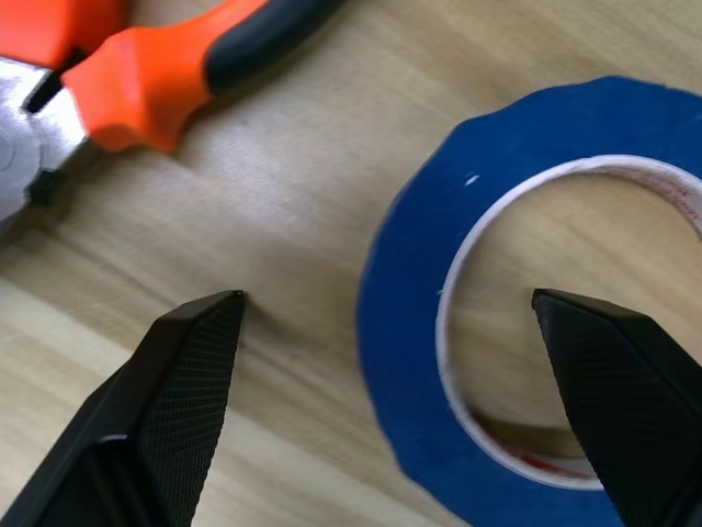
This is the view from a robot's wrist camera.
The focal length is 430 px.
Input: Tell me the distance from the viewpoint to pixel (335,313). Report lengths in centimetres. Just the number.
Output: 10.2
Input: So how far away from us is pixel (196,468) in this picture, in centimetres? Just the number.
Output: 7.2
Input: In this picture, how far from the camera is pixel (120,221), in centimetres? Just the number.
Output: 9.7
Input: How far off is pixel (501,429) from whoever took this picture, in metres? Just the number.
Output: 0.103
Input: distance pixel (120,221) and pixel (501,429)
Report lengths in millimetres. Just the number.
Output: 101
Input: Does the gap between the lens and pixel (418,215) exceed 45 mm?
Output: Yep
